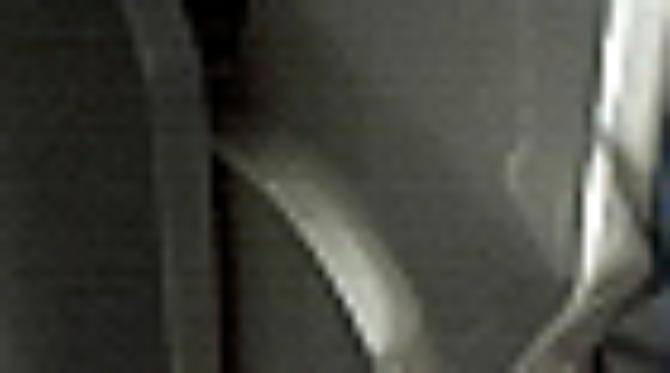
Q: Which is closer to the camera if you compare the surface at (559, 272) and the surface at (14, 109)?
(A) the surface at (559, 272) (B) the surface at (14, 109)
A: A
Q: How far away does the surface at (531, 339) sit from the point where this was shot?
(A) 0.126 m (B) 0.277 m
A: A
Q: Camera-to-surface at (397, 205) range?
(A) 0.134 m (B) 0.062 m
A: A
